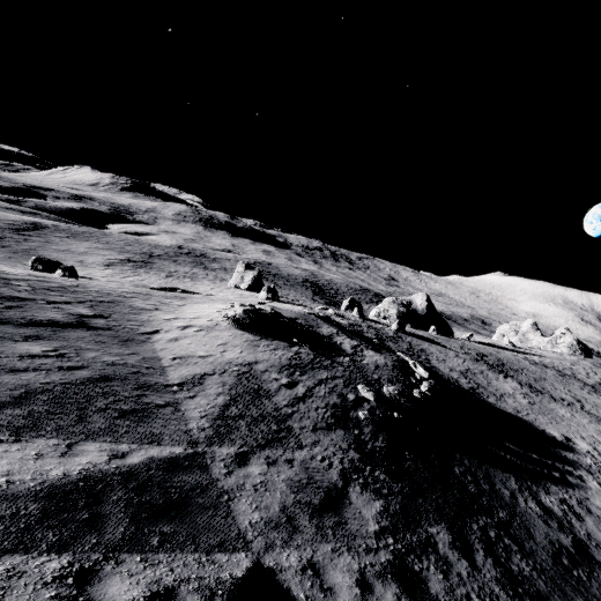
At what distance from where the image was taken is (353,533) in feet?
30.3

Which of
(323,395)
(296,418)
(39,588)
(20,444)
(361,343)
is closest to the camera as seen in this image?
(39,588)

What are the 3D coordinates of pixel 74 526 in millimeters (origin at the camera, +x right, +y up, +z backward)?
(-3487, -3524, -6048)

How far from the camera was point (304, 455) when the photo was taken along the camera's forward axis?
12066 millimetres

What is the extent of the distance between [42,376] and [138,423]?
10.1 feet

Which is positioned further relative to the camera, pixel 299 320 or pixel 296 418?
pixel 299 320

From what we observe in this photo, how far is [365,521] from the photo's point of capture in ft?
32.6

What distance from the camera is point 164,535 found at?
6735 millimetres

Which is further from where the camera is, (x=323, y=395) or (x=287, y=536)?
(x=323, y=395)

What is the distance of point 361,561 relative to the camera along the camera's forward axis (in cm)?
822

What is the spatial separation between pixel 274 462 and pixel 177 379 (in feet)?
16.7

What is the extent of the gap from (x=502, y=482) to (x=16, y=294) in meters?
22.5

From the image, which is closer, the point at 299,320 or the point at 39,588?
the point at 39,588

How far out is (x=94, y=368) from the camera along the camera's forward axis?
12.4 meters

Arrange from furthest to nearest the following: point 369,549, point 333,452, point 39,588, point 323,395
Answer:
point 323,395, point 333,452, point 369,549, point 39,588

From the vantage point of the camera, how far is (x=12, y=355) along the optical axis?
38.1ft

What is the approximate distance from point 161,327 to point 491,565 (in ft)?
52.2

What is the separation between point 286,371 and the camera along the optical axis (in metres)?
17.4

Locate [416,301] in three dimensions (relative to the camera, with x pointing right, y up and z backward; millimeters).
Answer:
(20168, -170, -62335)

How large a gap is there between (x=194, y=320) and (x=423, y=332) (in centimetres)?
4124

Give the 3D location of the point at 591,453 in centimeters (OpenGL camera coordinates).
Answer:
(1822, -960, -2206)

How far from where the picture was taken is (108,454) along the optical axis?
28.0 ft

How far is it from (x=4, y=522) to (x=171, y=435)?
518 cm
